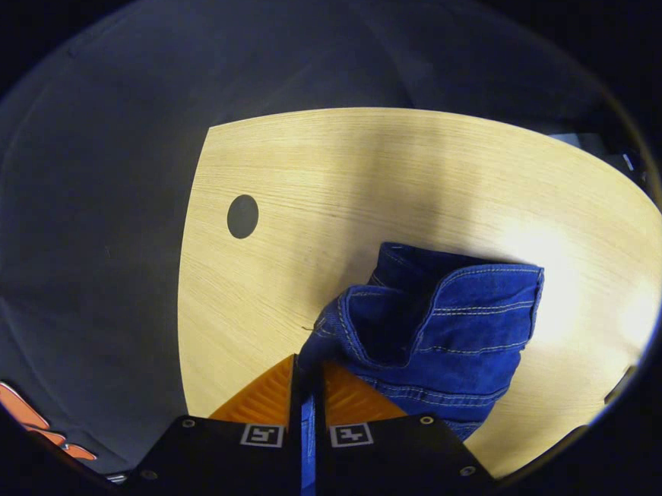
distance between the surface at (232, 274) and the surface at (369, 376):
20.8 cm.
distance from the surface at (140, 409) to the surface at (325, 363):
50.5 cm.
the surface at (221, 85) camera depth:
27.3 cm.
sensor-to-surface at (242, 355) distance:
27.7 cm.
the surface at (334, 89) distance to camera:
37.4 cm.
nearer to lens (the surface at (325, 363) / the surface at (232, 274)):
The surface at (325, 363).
